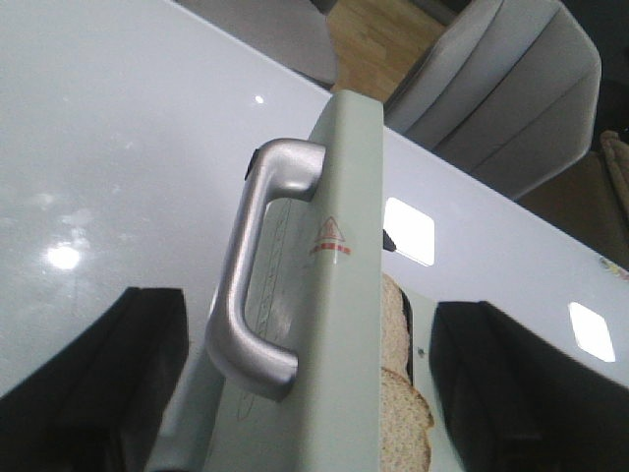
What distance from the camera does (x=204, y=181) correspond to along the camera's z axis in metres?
0.516

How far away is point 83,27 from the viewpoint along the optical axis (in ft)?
1.765

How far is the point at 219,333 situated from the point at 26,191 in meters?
0.302

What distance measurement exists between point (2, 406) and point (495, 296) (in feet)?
2.285

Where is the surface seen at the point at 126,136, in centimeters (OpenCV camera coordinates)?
(-19.2, -7.9, 49.3)

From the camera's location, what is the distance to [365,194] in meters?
0.258

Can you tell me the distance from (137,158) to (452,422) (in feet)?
1.486

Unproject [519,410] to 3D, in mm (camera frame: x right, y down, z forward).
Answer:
(32, 31, 76)

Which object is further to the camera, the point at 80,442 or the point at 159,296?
the point at 159,296

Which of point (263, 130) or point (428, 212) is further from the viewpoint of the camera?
point (428, 212)

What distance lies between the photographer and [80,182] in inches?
17.32

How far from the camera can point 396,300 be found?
0.470 meters

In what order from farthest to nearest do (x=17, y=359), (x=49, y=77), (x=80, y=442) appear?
(x=49, y=77)
(x=17, y=359)
(x=80, y=442)

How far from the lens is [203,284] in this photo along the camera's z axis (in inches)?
17.83

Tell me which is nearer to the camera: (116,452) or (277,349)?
(116,452)

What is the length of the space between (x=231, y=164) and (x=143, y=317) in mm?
464

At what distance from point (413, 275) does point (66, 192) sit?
1.331 feet

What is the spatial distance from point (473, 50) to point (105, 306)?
0.997m

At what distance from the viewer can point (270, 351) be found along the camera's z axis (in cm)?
19.8

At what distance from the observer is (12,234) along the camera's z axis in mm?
386

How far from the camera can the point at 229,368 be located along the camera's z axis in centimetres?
19.9

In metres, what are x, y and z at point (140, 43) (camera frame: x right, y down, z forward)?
(-0.206, -0.200, 0.570)

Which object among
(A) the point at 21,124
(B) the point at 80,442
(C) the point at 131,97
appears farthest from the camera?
(C) the point at 131,97
